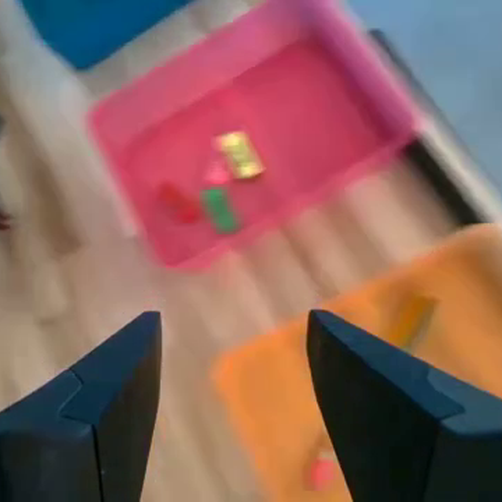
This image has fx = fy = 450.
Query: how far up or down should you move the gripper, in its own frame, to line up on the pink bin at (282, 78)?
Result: 61 mm up
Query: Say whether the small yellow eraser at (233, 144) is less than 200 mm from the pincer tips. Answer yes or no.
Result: No
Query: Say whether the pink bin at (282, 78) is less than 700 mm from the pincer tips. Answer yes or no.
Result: Yes
